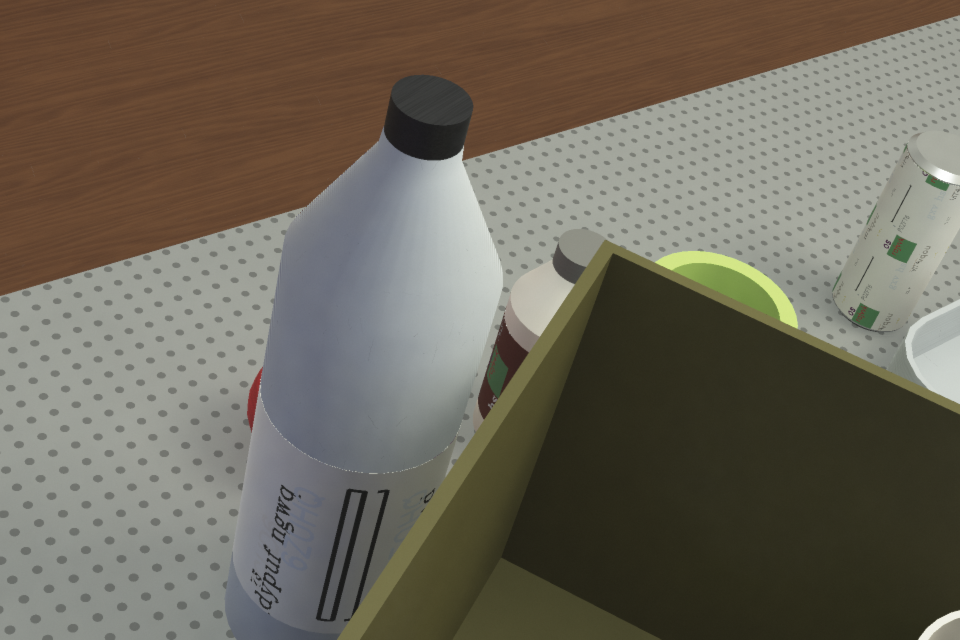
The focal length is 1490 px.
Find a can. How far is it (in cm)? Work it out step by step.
Position in the image: (903, 235)
Endpoints: (872, 213), (946, 250)
Span in the image = sqrt((946 - 872)^2 + (250 - 213)^2) = 83 px
Actual span ≈ 5.1 cm
Distance = focal length * actual span / span in the image = 1490 * 5.1 / 83 = 91.6 cm
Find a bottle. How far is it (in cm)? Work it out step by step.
Position in the image: (363, 371)
Endpoints: (266, 346), (473, 380)
Span in the image = sqrt((473 - 266)^2 + (380 - 346)^2) = 210 px
Actual span ≈ 8.5 cm
Distance = focal length * actual span / span in the image = 1490 * 8.5 / 210 = 60.3 cm
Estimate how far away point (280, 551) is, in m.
0.66
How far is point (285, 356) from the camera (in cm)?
58.9
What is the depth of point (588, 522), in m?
0.74
